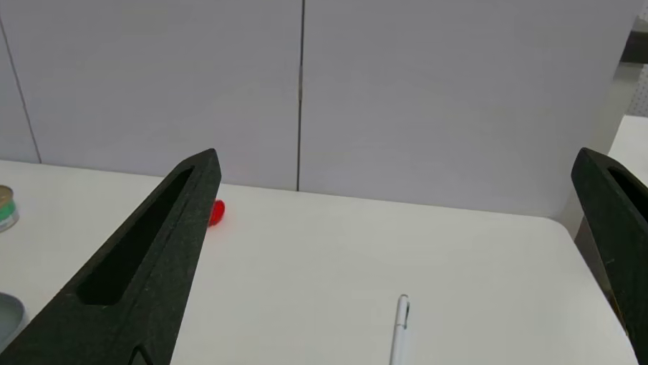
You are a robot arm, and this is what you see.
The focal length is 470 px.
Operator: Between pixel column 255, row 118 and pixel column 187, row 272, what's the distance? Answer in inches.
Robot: Roughly 22.7 inches
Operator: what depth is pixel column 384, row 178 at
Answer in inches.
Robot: Roughly 26.9 inches
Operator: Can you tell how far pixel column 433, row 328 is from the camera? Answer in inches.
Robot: Roughly 19.0 inches
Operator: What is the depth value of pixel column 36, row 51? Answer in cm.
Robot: Roughly 65.9 centimeters
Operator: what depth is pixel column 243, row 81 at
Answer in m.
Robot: Roughly 0.636 meters
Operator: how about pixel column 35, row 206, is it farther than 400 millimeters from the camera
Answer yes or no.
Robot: Yes
